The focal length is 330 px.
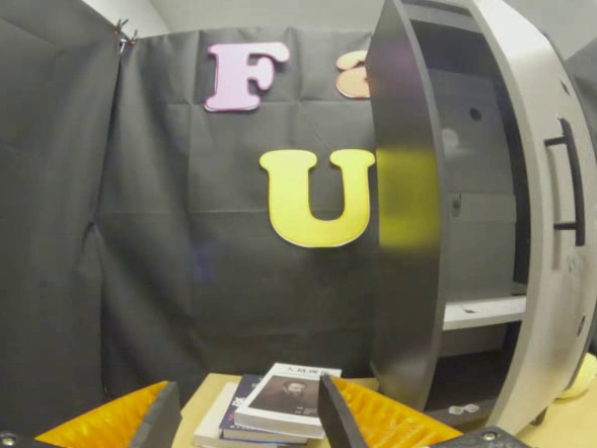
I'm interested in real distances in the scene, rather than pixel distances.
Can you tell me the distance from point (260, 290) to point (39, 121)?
0.88 metres

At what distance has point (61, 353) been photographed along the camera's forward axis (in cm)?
64.7

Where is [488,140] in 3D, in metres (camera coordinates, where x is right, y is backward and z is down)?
(0.549, -0.781, -0.266)

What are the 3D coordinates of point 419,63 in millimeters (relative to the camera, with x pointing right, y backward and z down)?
(213, -455, -302)

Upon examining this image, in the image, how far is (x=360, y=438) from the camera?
91mm

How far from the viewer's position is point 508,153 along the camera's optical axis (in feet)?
2.54

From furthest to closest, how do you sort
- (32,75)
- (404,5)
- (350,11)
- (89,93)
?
(350,11)
(89,93)
(32,75)
(404,5)

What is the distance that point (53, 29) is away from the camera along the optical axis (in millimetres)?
623

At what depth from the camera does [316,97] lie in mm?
1055

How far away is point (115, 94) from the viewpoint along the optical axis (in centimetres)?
95.6

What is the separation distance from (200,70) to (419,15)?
0.82 metres

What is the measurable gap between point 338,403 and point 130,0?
304.3cm

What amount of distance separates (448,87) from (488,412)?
0.91 metres

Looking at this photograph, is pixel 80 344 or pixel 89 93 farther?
pixel 89 93

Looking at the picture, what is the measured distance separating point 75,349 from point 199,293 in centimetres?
44.0

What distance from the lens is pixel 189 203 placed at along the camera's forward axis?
96.9 cm

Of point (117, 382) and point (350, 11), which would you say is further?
point (350, 11)

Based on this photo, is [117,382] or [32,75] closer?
[32,75]

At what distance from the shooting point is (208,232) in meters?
0.96

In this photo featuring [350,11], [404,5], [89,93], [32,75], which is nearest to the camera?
[404,5]

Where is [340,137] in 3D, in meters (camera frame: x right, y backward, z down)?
(0.144, -1.035, -0.324)

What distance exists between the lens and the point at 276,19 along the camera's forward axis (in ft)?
8.54

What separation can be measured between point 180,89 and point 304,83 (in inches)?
17.39
